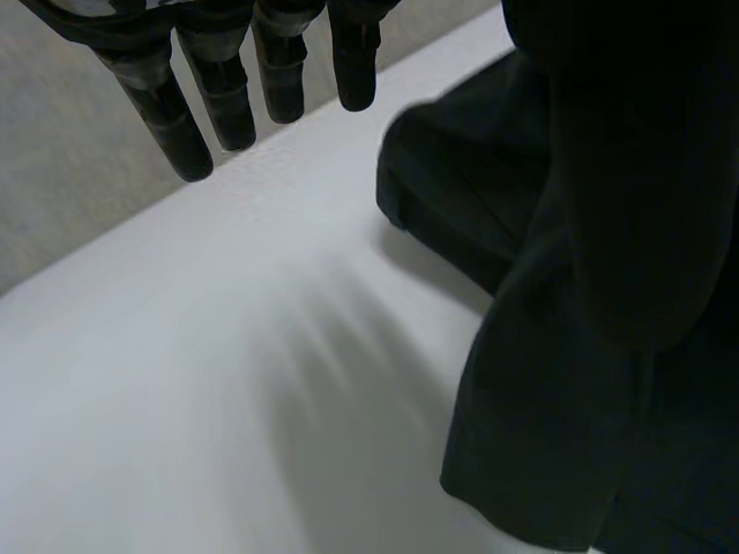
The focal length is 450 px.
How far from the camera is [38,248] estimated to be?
0.583m

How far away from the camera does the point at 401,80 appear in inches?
24.71

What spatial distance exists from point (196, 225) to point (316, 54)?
11.61 inches

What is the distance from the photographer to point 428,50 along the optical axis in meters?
0.674

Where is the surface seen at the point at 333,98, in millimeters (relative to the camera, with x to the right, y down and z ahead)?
(-55, -266, 660)

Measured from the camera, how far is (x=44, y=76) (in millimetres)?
506

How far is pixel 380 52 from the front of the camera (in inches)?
26.12

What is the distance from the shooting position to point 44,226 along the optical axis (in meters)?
0.575

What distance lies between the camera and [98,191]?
1.915ft

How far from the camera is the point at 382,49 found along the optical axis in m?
0.663

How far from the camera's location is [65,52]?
0.504 m

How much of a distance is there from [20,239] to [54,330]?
6.95 inches

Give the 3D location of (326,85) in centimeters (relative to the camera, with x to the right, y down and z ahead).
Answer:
(-6.4, -28.1, 65.0)

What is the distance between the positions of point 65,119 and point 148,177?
109 millimetres

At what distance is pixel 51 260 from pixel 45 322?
138 mm

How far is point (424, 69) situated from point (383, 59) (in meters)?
0.078

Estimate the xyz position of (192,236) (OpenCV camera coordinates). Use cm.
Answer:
(-20.5, -5.2, 52.1)

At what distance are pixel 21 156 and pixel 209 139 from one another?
0.215m
